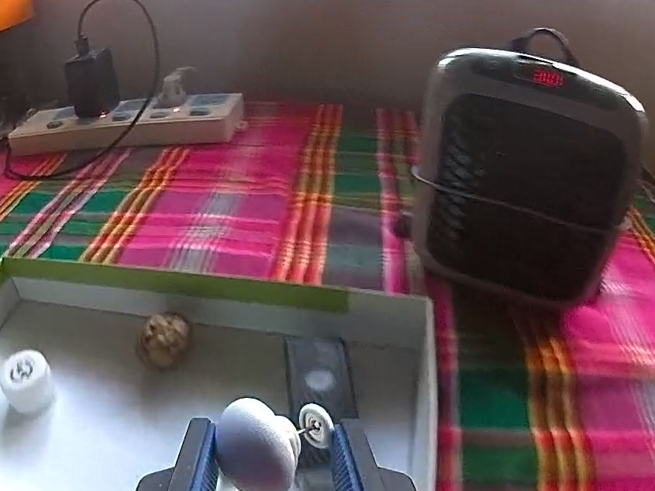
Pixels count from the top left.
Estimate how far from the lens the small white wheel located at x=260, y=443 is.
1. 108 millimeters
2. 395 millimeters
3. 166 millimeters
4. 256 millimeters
1

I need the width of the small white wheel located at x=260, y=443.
22 millimeters

